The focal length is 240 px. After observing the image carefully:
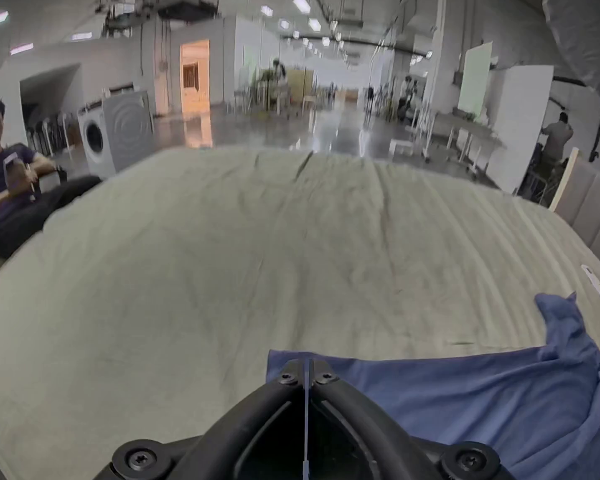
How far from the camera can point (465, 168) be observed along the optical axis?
2888 mm

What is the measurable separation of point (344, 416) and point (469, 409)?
0.25 m

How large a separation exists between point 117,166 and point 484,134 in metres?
4.34

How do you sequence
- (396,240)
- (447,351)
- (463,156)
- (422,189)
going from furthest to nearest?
(463,156)
(422,189)
(396,240)
(447,351)

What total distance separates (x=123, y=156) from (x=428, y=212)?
97.18 inches

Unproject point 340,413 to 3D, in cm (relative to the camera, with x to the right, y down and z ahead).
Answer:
(1.4, 5.8, 6.5)

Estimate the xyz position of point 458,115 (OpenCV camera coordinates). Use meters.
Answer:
(2.311, -1.898, 2.700)

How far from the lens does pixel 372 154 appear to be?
2824 millimetres

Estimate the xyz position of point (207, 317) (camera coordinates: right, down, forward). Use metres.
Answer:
(-0.117, 0.096, 0.274)

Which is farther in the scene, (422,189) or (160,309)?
(422,189)

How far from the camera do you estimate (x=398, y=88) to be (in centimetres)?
556.3

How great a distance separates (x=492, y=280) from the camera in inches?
13.79

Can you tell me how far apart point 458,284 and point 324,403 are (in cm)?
37.5

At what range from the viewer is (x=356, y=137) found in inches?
144.65

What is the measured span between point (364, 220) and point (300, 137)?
330.2cm

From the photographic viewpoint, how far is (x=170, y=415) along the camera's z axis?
0.564 ft

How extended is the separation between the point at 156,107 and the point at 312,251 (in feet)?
24.92

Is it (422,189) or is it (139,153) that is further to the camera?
(139,153)

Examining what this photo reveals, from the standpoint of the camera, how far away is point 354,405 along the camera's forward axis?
0.216 feet

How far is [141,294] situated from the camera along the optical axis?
11.55 inches

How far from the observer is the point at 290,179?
640mm

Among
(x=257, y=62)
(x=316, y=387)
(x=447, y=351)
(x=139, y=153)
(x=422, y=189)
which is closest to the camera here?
(x=316, y=387)

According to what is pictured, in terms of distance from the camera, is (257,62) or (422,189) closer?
(422,189)
